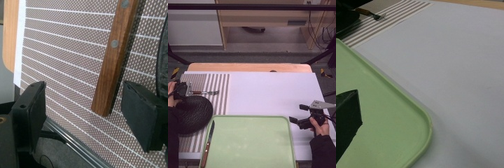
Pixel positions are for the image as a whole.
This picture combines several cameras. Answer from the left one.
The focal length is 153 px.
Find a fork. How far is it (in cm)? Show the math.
Position in the image: (114, 55)
Edges: (104, 54), (124, 59)
Size in the image = sqrt((124 - 104)^2 + (59 - 54)^2) = 21 px
Actual size ≈ 1.5 cm
Distance = focal length * actual size / size in the image = 153 * 1.5 / 21 = 10.9 cm
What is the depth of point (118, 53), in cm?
11.0
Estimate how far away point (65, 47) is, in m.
0.163
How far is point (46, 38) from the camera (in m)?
0.182
